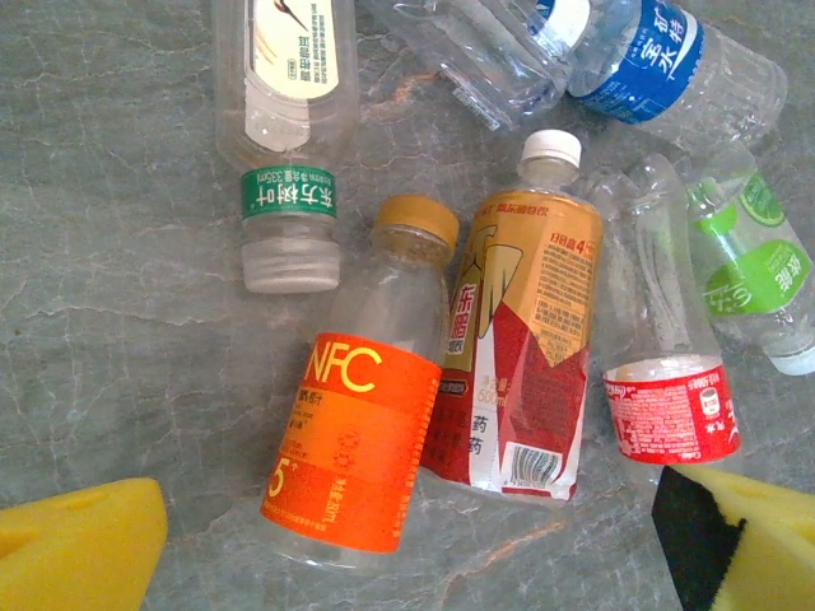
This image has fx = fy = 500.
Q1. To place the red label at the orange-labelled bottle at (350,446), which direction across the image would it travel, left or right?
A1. left

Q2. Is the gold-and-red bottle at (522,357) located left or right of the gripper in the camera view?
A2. right

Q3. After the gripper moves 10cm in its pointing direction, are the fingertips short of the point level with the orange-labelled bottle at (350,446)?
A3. no

